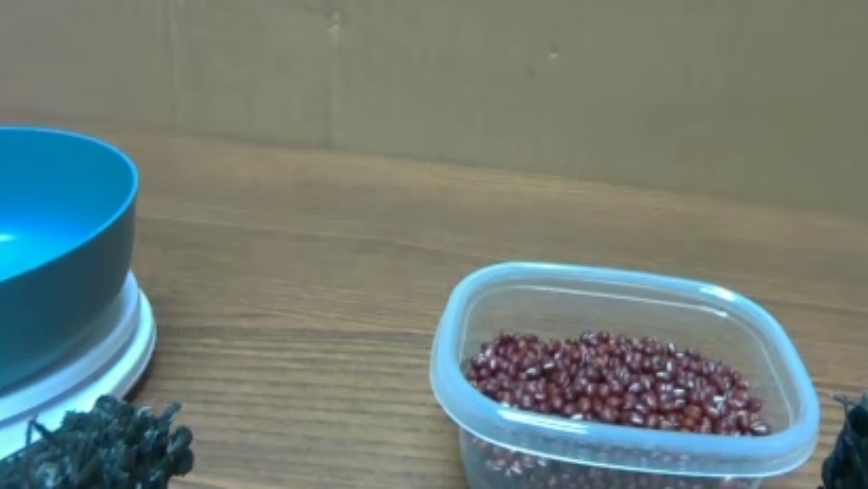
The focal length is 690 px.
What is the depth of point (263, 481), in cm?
29.7
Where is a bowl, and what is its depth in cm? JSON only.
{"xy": [625, 481], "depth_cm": 25.9}
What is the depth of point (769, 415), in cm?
29.3
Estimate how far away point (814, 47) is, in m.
0.565
